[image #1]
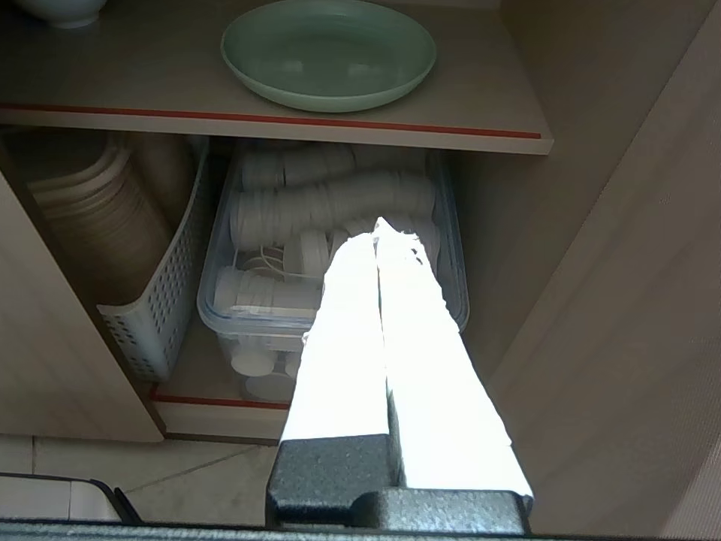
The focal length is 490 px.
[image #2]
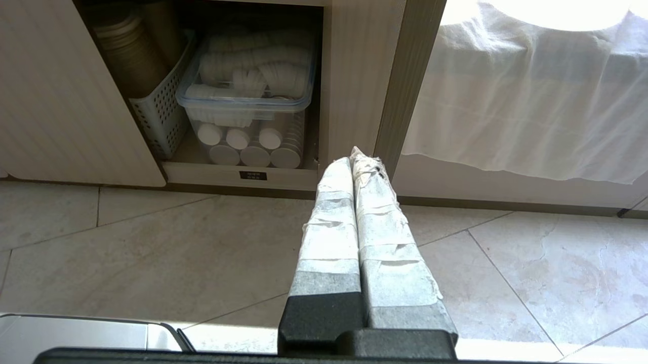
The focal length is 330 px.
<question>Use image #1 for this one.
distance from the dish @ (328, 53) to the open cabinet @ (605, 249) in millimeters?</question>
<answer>320 mm</answer>
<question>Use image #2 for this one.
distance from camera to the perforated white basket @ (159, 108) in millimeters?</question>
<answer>779 mm</answer>
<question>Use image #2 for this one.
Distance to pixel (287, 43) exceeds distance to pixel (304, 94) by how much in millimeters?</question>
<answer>145 mm</answer>
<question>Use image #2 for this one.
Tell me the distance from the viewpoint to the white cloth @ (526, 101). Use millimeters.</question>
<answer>608 mm</answer>
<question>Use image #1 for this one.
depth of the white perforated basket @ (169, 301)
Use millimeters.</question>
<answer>628 mm</answer>
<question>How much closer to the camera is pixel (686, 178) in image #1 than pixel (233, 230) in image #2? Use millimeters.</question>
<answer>585 mm</answer>
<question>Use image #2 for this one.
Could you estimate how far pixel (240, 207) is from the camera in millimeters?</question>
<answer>875 mm</answer>
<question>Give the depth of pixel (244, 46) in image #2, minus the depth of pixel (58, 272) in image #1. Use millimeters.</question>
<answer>476 mm</answer>
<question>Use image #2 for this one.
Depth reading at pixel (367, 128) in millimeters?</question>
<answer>684 mm</answer>
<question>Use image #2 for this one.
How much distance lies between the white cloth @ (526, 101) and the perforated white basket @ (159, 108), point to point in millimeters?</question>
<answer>798 mm</answer>
